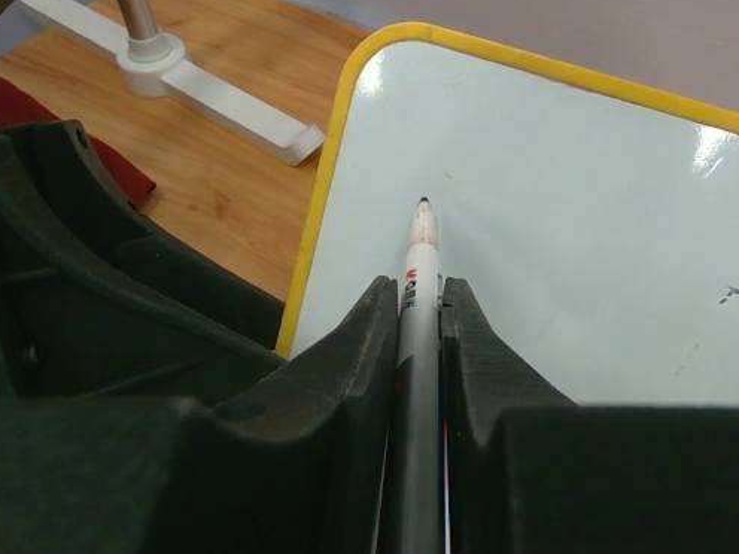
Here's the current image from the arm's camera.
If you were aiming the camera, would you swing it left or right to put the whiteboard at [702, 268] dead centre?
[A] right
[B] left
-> [A] right
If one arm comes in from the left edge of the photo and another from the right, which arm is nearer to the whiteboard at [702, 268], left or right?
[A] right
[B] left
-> [A] right
